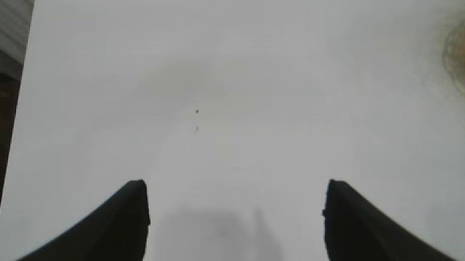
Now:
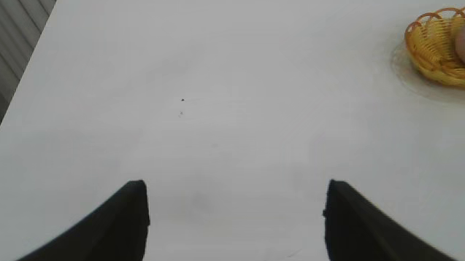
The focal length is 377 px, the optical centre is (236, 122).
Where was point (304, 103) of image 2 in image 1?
[336, 111]
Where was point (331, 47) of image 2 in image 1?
[372, 31]
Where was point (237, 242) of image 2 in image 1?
out of view
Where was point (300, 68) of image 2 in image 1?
[333, 63]
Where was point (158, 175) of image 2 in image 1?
[181, 201]
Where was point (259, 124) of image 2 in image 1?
[286, 139]
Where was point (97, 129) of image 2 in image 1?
[114, 144]
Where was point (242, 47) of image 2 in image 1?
[266, 33]
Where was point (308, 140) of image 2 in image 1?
[340, 161]
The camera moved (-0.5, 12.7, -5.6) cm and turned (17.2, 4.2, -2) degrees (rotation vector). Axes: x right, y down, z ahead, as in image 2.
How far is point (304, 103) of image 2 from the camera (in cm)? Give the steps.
Match in image 1: (336, 111)
Lens distortion: small
With the camera's turn undone = (336, 111) rotated by (-17.2, -4.2, 2) degrees = (308, 229)
Shift in y = 229 − 103 = 126 px
Pixels from centre = 229 − 122 = 107 px
Depth = (focal length × move down − pixels from centre × move ahead) ÷ shift = (377 × 12.7 − 107 × (-5.6)) ÷ 126 = (4787.9 − (-599.2)) ÷ 126 = 5387.1 ÷ 126 = 42.8 cm
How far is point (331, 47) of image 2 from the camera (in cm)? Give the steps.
Match in image 1: (372, 31)
Lens distortion: small
With the camera's turn undone = (372, 31) rotated by (-17.2, -4.2, 2) degrees = (340, 151)
Shift in y = 151 − 47 = 104 px
Pixels from centre = 151 − 122 = 29 px
Depth = (focal length × move down − pixels from centre × move ahead) ÷ shift = (377 × 12.7 − 29 × (-5.6)) ÷ 104 = (4787.9 − (-162.4)) ÷ 104 = 4950.3 ÷ 104 = 47.6 cm
